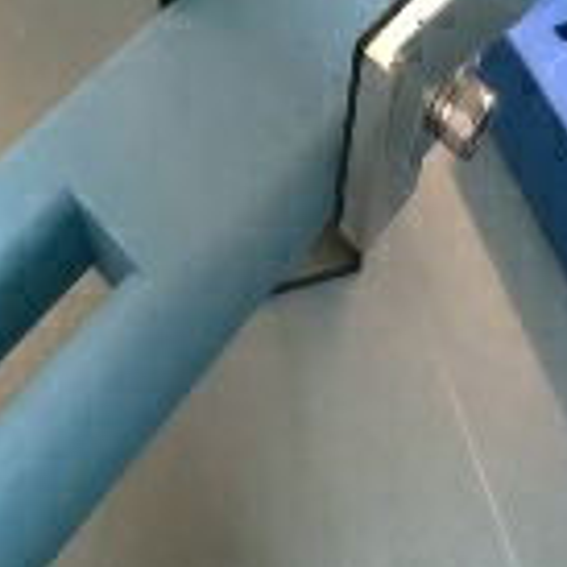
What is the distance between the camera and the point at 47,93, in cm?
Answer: 39.9 centimetres
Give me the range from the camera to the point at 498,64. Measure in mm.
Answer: 369 millimetres
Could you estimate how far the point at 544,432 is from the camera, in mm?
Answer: 305 millimetres
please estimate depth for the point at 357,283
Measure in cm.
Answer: 33.9 centimetres
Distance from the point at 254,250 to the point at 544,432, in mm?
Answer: 225 millimetres
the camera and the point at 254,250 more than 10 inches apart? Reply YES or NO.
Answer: NO
